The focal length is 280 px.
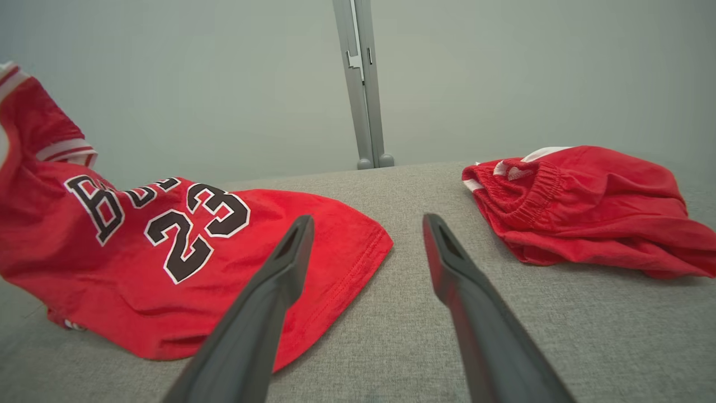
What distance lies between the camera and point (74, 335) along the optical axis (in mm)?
213

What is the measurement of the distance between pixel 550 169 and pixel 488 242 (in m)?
0.07

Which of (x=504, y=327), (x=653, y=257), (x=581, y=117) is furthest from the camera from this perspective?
(x=581, y=117)

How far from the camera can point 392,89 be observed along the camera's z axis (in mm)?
617

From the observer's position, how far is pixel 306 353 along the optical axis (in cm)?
17.7

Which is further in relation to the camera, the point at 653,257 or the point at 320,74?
the point at 320,74

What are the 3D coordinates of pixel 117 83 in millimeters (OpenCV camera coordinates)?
(-574, -277, 633)

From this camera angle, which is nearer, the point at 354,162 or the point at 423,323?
the point at 423,323

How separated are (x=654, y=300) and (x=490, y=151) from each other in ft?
1.76

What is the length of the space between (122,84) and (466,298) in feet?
2.85

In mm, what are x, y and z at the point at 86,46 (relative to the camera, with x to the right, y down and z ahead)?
(-611, -345, 584)

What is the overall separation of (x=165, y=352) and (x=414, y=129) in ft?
2.01

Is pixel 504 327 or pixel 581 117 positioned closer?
pixel 504 327

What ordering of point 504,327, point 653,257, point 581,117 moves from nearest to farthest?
point 504,327, point 653,257, point 581,117

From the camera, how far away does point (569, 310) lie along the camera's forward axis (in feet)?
0.58

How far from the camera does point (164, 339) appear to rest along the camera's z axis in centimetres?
19.0

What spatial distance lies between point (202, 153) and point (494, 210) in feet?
2.44

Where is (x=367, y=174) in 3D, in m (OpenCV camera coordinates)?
(0.014, -0.035, 0.389)

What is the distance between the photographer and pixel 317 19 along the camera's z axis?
0.55 meters

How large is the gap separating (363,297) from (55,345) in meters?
0.25

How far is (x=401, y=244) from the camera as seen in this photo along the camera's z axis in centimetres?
24.7

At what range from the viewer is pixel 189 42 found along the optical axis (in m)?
0.58

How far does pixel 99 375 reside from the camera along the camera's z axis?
184 mm
